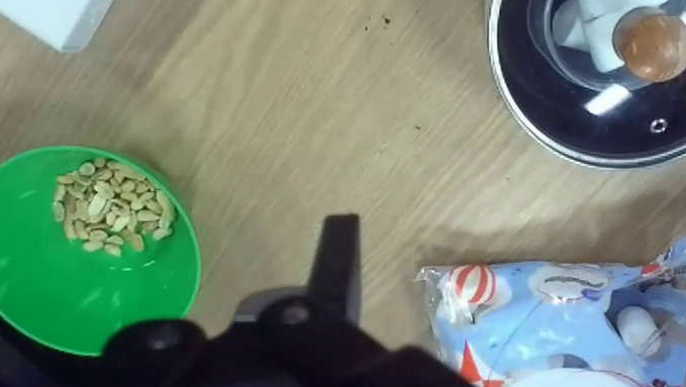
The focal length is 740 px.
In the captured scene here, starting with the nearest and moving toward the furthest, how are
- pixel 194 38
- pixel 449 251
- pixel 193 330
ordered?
pixel 193 330
pixel 194 38
pixel 449 251

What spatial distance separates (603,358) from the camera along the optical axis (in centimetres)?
49.5

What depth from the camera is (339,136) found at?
53.3 cm

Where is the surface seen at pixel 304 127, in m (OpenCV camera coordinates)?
(-0.027, -0.047, 0.533)

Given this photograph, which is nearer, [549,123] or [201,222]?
[549,123]

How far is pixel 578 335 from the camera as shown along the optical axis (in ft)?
1.640

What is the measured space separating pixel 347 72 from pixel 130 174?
173 millimetres

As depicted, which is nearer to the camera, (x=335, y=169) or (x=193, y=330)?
(x=193, y=330)

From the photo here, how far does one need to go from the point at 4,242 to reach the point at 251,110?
0.194 meters

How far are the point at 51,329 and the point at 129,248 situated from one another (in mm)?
75

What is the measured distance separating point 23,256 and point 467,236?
32.0 centimetres

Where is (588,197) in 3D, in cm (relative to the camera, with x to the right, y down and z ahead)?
(18.1, 0.3, 53.1)

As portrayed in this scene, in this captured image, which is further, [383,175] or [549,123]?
[383,175]

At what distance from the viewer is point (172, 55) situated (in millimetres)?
523

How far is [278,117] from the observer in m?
0.532

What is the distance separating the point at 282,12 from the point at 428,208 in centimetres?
17.5

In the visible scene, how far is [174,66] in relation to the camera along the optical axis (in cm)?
52.6

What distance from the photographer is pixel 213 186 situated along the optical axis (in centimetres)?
55.9

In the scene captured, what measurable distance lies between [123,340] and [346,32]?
1.362 feet

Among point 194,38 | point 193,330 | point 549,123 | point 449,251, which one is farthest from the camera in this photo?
point 449,251

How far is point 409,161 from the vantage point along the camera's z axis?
0.534 meters

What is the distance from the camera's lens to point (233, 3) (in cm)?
50.5

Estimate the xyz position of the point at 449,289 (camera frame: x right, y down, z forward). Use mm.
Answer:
(77, 69, 530)
